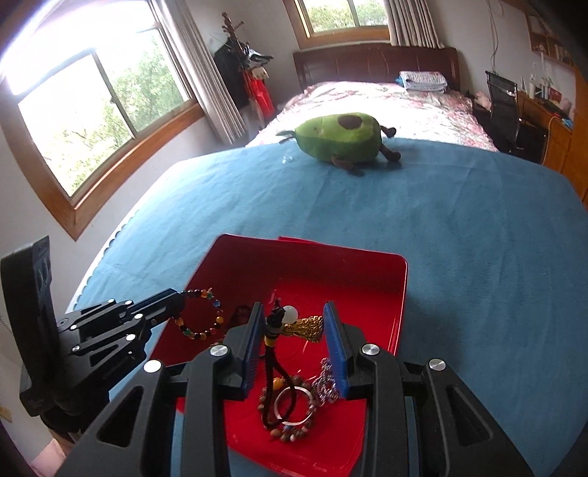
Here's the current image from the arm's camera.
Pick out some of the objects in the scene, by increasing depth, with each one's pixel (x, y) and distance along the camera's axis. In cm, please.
1. brown beaded bracelet: [287, 431]; 18.2 cm
2. silver chain: [325, 390]; 20.5 cm
3. red plastic tray: [367, 289]; 26.4 cm
4. green avocado plush toy: [345, 141]; 38.9 cm
5. folded blanket: [425, 81]; 130.1 cm
6. bed: [359, 78]; 182.6 cm

